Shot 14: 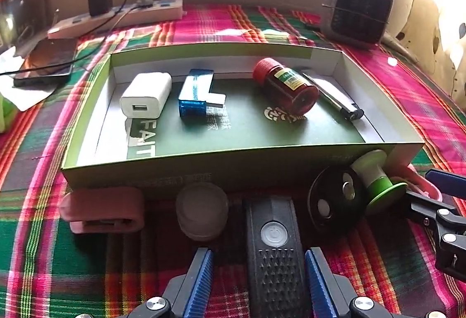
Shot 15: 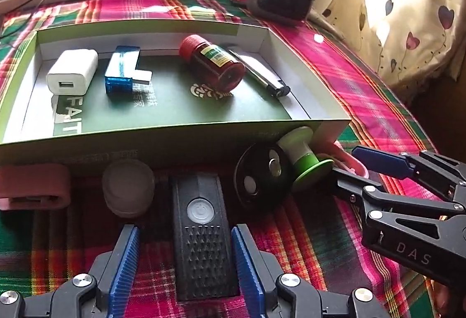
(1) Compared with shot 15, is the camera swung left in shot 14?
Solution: yes
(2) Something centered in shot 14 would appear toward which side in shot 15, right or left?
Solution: left
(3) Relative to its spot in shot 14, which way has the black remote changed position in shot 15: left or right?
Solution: left
